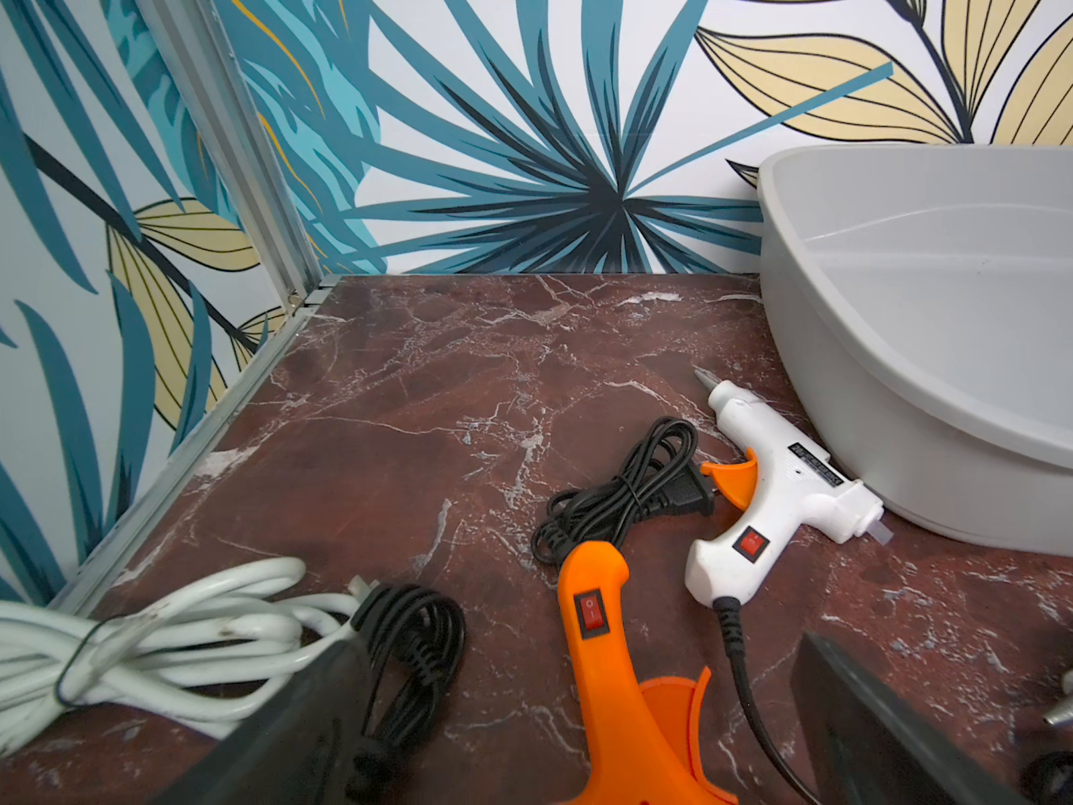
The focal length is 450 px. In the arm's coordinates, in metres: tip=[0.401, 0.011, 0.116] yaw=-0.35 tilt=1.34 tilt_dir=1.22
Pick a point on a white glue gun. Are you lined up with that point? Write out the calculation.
White glue gun: at (784, 484)
Spot straight below the gripper: (574, 783)
Offset right in the image: about 0.101 m
Offset up in the image: about 0.103 m
Image right, in the arm's axes = (cos(yaw), sin(yaw)) = (cos(-0.35), sin(-0.35)) = (0.939, -0.343)
Image up, in the arm's axes = (-sin(yaw), cos(yaw)) = (0.343, 0.939)
Move = offset right * image right + offset up * image up = 0.101 * (0.939, -0.343) + 0.103 * (0.343, 0.939) = (0.130, 0.062) m
Target = tip + move = (0.401, 0.011) + (0.130, 0.062) = (0.531, 0.073) m
Distance to move = sqrt(0.130^2 + 0.062^2) = 0.144 m
Lined up (within 0.02 m)? 0.144 >= 0.02, so no
